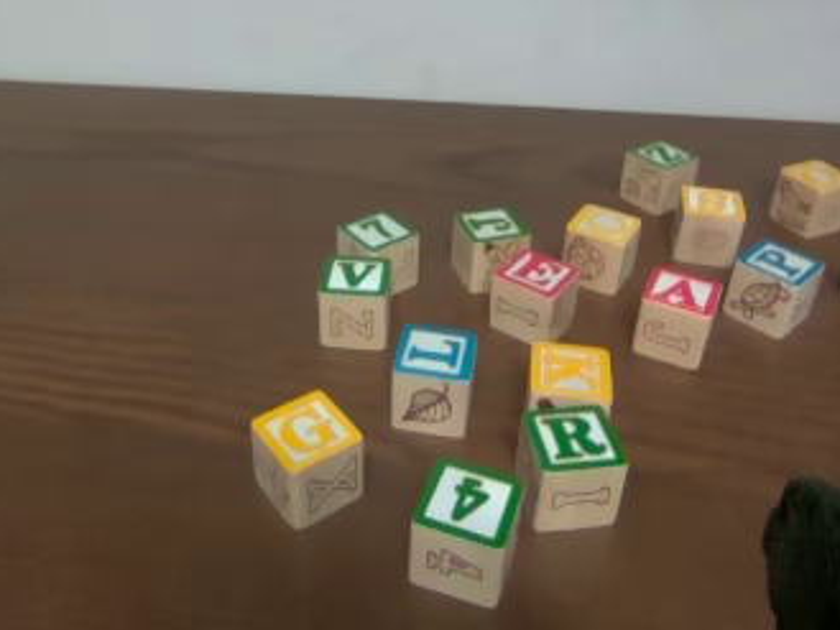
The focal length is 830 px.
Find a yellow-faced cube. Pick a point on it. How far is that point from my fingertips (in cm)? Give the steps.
Where the fingertips would meet: pixel (352, 526), depth ≈ 9.5 cm
Yellow-faced cube: pixel (818, 190), depth ≈ 43.8 cm
Forward = object depth - fingertip depth = 43.8 - 9.5 = 34.3 cm
Right of the fingertips ≈ 24.4 cm
Down from the fingertips ≈ -5.7 cm
Distance = sqrt(forward^2 + right^2 + down^2) = sqrt(34.3^2 + 24.4^2 + (-5.7)^2) = 42.5 cm
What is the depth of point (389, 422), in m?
0.336
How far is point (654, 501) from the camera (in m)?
0.302
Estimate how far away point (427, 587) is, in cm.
27.1
